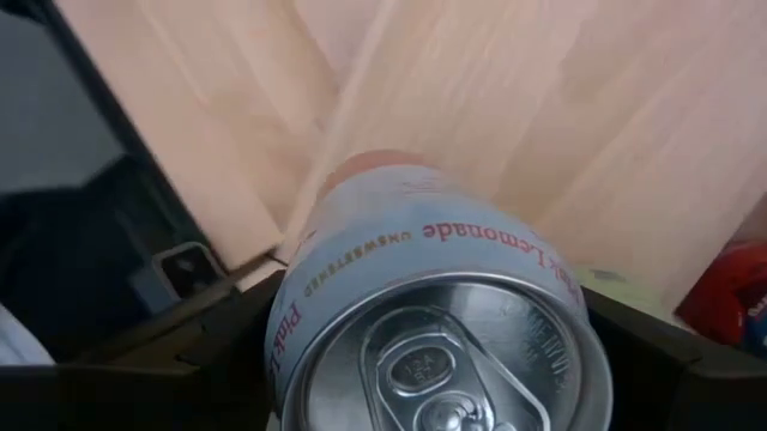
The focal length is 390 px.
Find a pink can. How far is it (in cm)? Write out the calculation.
Pixel: (438, 323)
Edge pixels: (278, 290), (580, 290)
Span in the image = 580 - 278 = 302 px
Real span ≈ 5.8 cm
Distance = focal length · real span / span in the image = 390 · 5.8 / 302 = 7.5 cm
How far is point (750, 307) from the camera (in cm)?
16.5
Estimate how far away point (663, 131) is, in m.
0.17
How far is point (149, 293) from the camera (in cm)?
24.1
